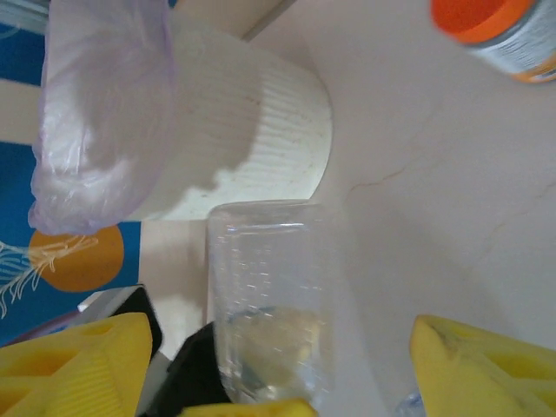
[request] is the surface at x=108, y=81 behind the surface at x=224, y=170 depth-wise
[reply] Nope
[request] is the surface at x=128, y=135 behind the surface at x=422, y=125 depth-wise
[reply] Nope
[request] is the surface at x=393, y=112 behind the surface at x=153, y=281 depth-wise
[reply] Nope
